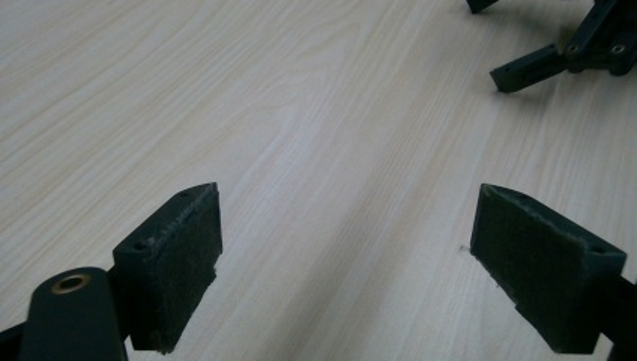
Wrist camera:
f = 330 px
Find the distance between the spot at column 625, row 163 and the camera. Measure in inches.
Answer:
8.9 inches.
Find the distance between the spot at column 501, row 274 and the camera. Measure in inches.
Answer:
3.4 inches.
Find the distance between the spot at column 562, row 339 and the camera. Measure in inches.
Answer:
2.7 inches.
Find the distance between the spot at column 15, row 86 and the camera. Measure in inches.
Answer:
8.8 inches.
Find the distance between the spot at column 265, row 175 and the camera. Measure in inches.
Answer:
8.0 inches.
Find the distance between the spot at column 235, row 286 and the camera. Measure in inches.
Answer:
6.7 inches.
